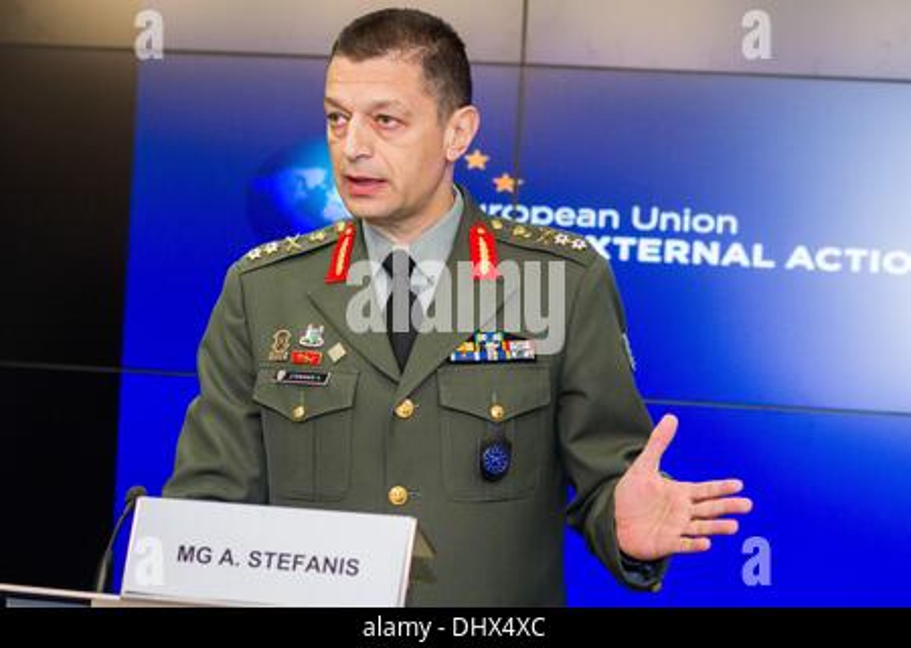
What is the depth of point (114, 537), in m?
2.680
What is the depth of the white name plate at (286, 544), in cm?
240.0
